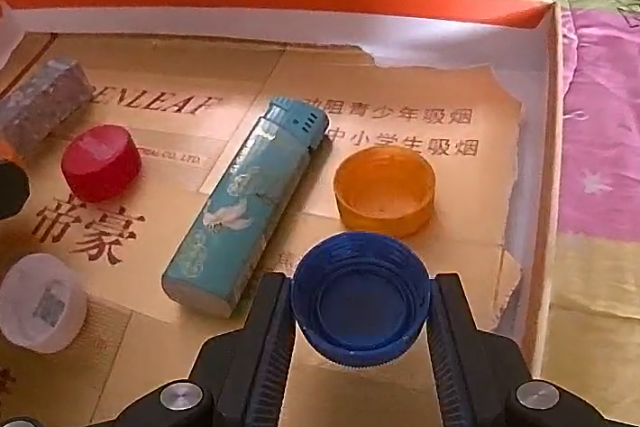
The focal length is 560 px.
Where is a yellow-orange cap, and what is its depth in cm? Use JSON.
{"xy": [385, 191], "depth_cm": 16.8}
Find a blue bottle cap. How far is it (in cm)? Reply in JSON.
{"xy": [362, 300], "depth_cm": 11.9}
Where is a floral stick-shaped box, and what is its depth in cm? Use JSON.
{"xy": [38, 106], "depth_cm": 21.0}
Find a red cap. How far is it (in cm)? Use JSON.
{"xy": [101, 164], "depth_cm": 18.2}
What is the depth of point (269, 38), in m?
0.239
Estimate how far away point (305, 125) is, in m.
0.189
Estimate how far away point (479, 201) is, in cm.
17.1
